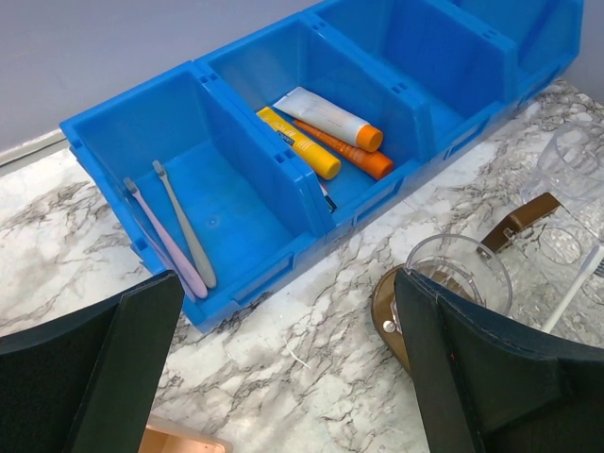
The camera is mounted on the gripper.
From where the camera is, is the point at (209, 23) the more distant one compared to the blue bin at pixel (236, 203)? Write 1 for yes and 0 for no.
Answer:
1
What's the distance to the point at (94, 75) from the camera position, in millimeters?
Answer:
Around 482 mm
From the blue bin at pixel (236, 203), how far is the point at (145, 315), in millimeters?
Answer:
Around 336 mm
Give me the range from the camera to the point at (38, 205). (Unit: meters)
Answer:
Around 0.447 m
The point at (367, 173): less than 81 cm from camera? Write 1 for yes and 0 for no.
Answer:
1
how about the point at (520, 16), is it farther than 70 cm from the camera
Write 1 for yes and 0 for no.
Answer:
0
